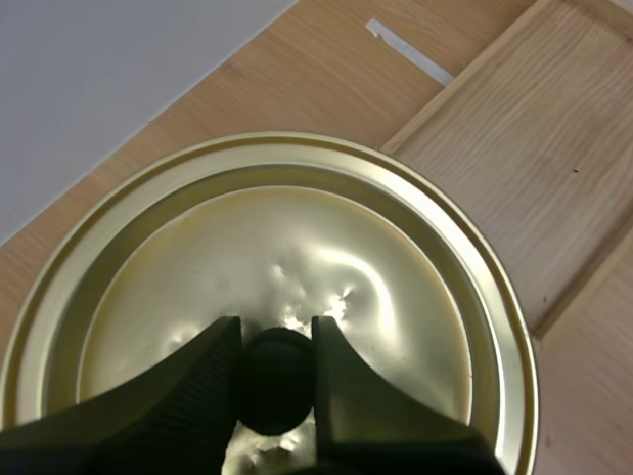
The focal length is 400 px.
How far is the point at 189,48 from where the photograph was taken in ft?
1.052

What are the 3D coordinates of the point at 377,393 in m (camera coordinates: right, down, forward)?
(0.011, 0.029, 0.074)

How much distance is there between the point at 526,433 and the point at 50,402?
0.153m

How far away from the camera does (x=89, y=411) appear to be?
0.228 feet

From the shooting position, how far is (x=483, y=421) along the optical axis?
132mm

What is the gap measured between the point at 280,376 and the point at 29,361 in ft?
0.275

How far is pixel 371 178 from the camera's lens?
0.142 m

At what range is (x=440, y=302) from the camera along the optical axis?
0.471 feet

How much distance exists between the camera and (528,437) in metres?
0.125

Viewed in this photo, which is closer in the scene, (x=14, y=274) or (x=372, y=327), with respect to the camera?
(x=372, y=327)

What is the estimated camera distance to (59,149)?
29.8 centimetres

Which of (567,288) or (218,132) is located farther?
(218,132)

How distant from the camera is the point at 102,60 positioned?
0.320 m

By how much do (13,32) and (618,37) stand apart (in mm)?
491

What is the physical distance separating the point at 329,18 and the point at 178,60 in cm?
12.9

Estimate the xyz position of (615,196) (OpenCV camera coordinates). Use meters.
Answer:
(0.208, -0.029, 0.272)

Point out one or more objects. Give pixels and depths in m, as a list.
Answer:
- black knob (276, 379): 0.116 m
